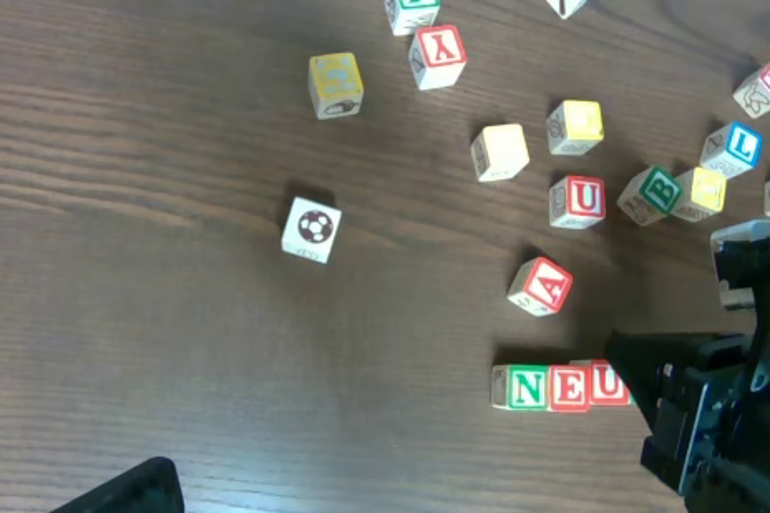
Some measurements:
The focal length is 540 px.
left/right distance from the fingertips to the red-faced cube located at (576,196)
(a) left: 10.5 centimetres
(b) right: 10.5 centimetres
Answer: b
How far ahead, along the approach direction, is the yellow-faced cube located at (336,83) from the gripper fingers?
(a) 31.1 centimetres
(b) 60.9 centimetres
(c) 119.3 centimetres
(d) 15.9 centimetres
Answer: a
Would moving the gripper 16 centimetres in its pointing direction leave it still before the red-faced cube located at (576,196)?
(a) No
(b) Yes
Answer: b
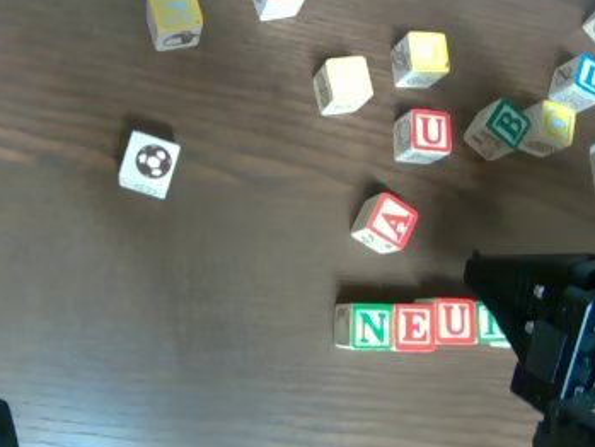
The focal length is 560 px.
left/right distance from the fingertips to the yellow-faced cube located at (421,53)
(a) left: 10.7 centimetres
(b) right: 10.7 centimetres
Answer: b
How far ahead, along the approach direction, is the yellow-faced cube located at (421,53) from the gripper fingers?
(a) 16.3 centimetres
(b) 34.3 centimetres
(c) 7.7 centimetres
Answer: b
Would moving the gripper 50 centimetres in its pointing direction leave it still before the red-faced cube located at (425,127)?
(a) No
(b) Yes
Answer: a
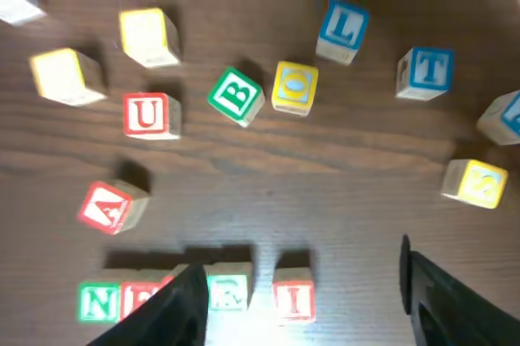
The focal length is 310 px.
left/right distance from the fingertips to the yellow-faced cube located at (295,86)
Answer: left: 0.3 centimetres
How far ahead, along the approach direction, is the yellow-faced cube located at (295,86) from the gripper fingers?
(a) 15.7 centimetres
(b) 30.2 centimetres
Answer: a
Would moving the gripper 12 centimetres in its pointing direction leave it still before the patterned cube located at (426,65)?
(a) No
(b) Yes
Answer: b
